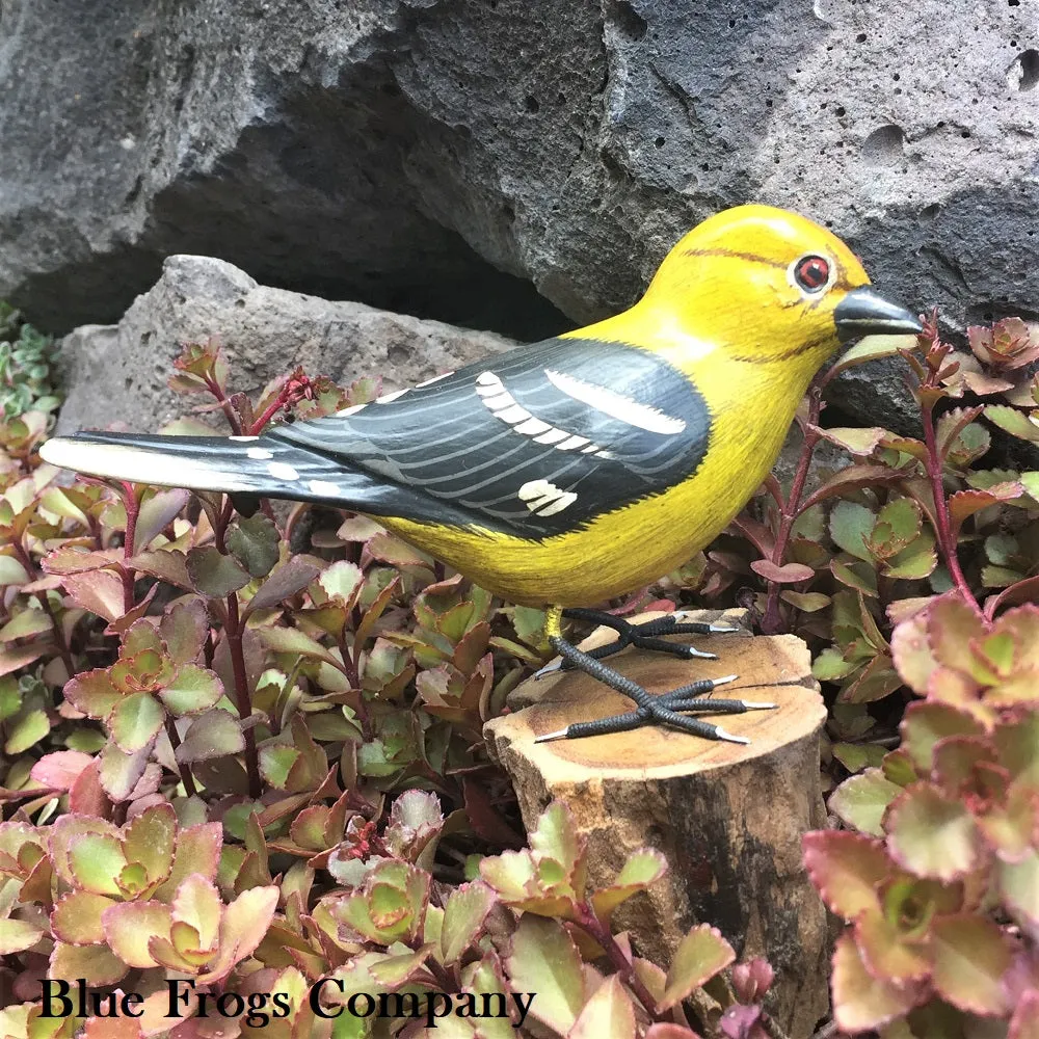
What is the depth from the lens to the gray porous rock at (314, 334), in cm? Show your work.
Edge pixels: (60, 416), (515, 343)
Actual size across the view ≈ 14.3 cm
Apparent size = √((515 − 60)² + (416 − 343)²) = 461 px
Focal length ≈ 1030 px
Distance = focal length × actual size / apparent size = 1030 × 14.3 / 461 = 32.0 cm
